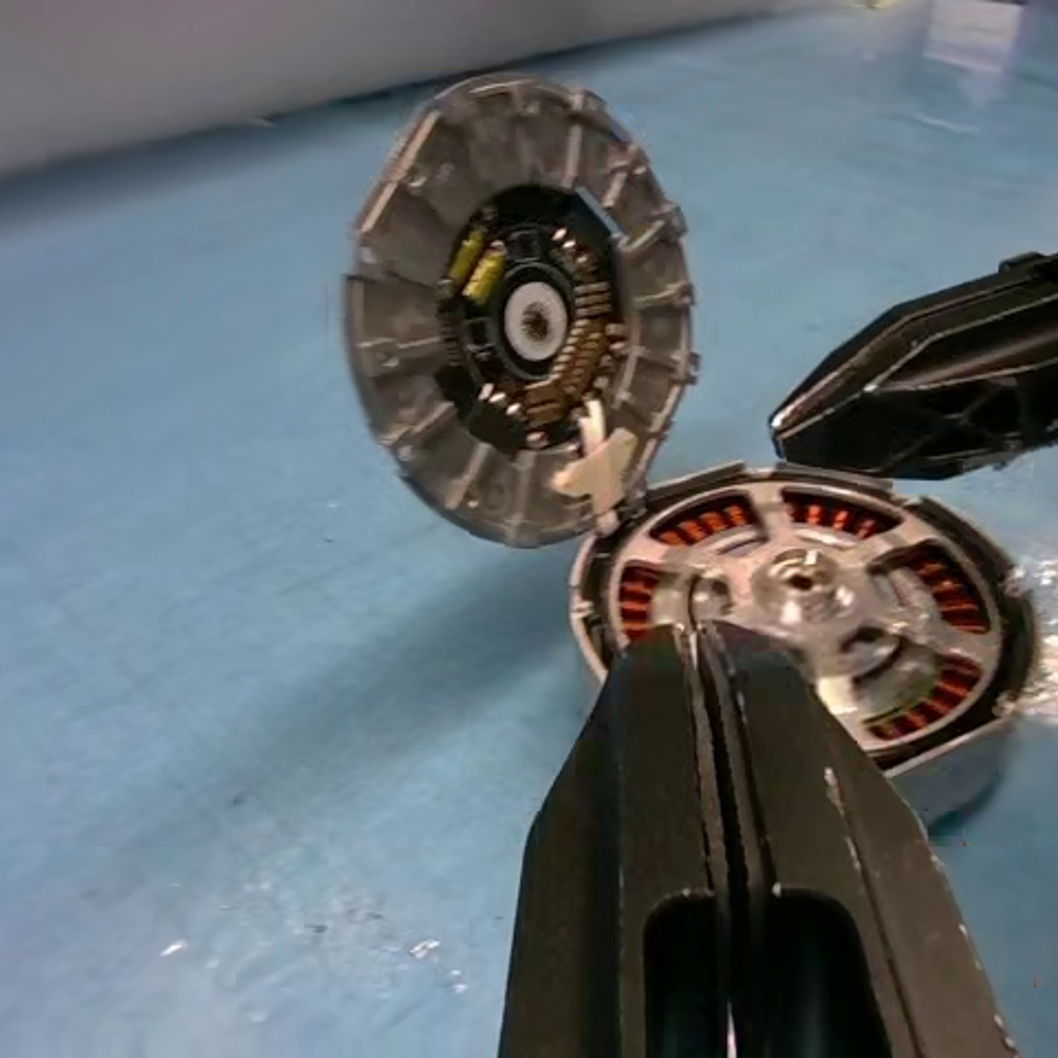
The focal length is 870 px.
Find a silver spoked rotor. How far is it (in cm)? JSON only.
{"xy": [805, 591], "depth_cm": 17.8}
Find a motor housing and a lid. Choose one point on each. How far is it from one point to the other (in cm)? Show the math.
Motor housing: at (942, 739), depth ≈ 15.3 cm
Lid: at (519, 309), depth ≈ 16.8 cm
Difference across the image ≈ 11.1 cm
Depth difference = 16.8 - 15.3 = 1.5 cm
Distance = sqrt(difference across the image^2 + depth difference^2) = sqrt(11.1^2 + 1.5^2) = 11.2 cm
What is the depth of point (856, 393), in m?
0.143
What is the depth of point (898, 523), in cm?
19.2
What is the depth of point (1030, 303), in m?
0.151
